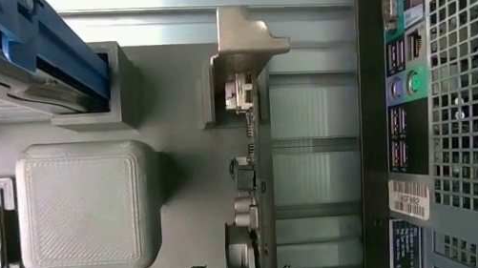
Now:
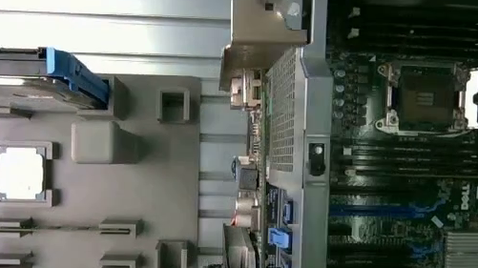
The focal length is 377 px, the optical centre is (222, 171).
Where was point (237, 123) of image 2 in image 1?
[332, 119]
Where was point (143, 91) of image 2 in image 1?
[168, 74]
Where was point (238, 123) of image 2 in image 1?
[334, 119]
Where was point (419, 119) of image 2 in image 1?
out of view
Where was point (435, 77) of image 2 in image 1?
out of view
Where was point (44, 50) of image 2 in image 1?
out of view
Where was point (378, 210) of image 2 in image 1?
out of view
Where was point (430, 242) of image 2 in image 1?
out of view
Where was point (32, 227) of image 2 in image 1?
out of view
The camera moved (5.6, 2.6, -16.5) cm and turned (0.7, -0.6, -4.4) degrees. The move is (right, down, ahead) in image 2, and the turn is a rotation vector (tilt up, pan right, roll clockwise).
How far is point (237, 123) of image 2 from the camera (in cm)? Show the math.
Match in image 1: (332, 119)
Lens distortion: small
Corrected for the turn = (332, 119) rotated by (-0.7, 0.6, 4.4) degrees = (340, 132)
Parallax in x = 340 − 237 = 103 px
Pixels from centre = 340 − 222 = 118 px
Depth = (focal length × move right − pixels from centre × move ahead) / parallax = (377 × 5.6 − 118 × (-16.5)) / 103 = (2111.2 − (-1947)) / 103 = 4058.2 / 103 = 39.4 cm
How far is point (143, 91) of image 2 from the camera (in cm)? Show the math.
Match in image 1: (168, 74)
Lens distortion: small
Corrected for the turn = (168, 74) rotated by (-0.7, 0.6, 4.4) degrees = (180, 75)
Parallax in x = 180 − 143 = 37 px
Pixels from centre = 180 − 222 = -42 px
Depth = (focal length × move right − pixels from centre × move ahead) / parallax = (377 × 5.6 − (-42) × (-16.5)) / 37 = (2111.2 − 693) / 37 = 1418.2 / 37 = 38.3 cm
